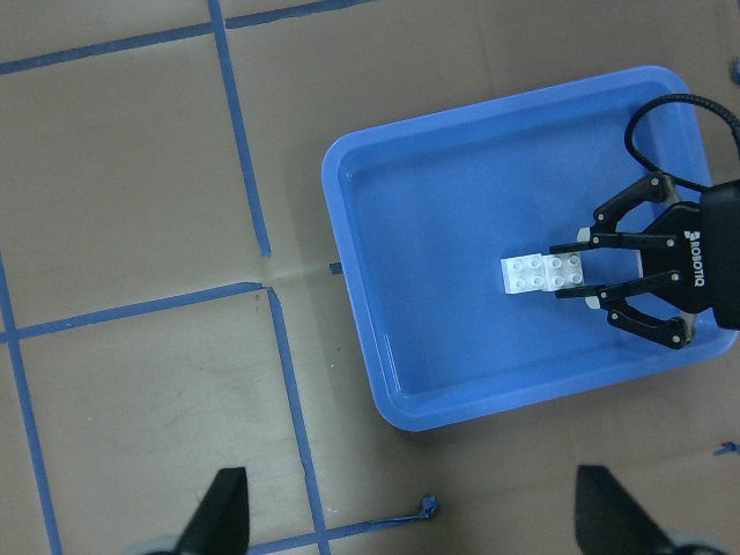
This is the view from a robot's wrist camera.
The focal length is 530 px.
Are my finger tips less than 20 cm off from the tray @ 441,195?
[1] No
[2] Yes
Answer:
1
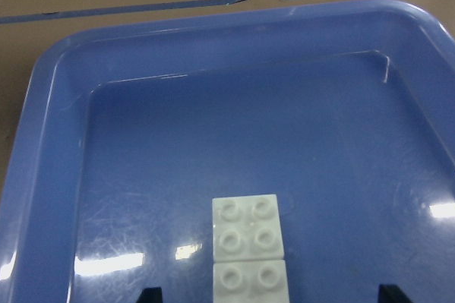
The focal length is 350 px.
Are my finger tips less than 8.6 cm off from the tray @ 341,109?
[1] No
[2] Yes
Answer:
1
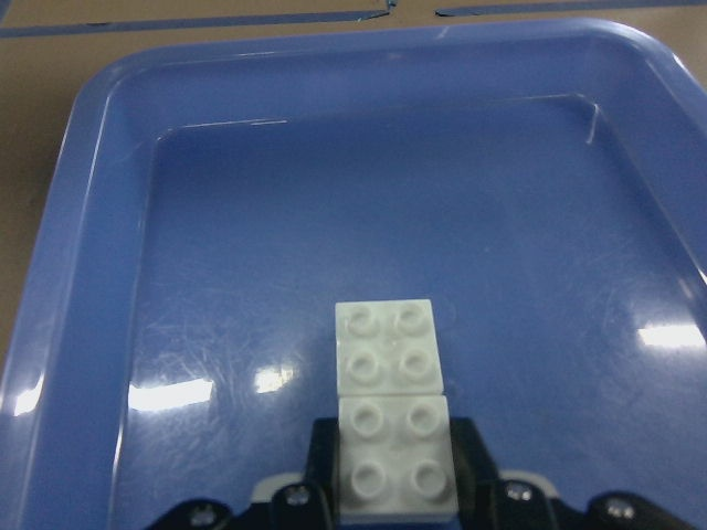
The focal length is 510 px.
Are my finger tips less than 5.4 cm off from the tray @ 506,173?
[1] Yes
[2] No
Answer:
2
